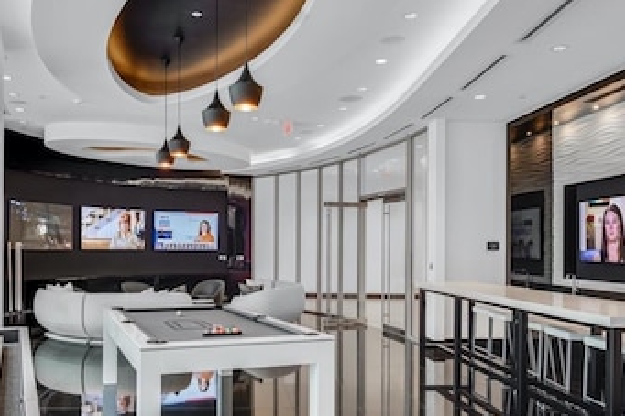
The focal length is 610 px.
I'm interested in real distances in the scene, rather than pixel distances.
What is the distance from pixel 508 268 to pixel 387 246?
6.83 feet

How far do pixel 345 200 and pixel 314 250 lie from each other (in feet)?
5.37

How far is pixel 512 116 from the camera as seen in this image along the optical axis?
8.83 metres

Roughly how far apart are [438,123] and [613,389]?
18.1 ft

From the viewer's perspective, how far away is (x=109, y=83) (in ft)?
24.9

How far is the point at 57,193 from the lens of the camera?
1155 cm

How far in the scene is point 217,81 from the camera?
7.82 metres

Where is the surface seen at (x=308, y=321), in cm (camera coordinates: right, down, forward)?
(-10, 211, 1116)

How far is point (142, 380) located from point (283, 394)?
2262 mm

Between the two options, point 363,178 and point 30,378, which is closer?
point 30,378

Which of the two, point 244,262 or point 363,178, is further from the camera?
point 244,262

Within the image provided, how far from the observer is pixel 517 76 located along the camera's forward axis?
682cm

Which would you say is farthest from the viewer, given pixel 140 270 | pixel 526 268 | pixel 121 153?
pixel 140 270

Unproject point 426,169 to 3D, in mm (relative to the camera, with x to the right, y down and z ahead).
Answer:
(1666, -560, 9402)

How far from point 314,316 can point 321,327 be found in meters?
1.34

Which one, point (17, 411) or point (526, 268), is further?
point (526, 268)

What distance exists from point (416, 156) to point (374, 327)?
3.16m

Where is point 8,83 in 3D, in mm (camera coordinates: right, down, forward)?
(-3939, -1611, 7516)

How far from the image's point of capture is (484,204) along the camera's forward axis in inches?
358

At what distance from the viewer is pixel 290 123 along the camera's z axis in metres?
10.3

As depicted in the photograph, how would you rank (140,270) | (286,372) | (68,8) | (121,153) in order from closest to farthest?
1. (68,8)
2. (286,372)
3. (121,153)
4. (140,270)

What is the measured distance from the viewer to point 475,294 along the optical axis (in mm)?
5858

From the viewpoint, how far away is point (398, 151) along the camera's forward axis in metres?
10.5
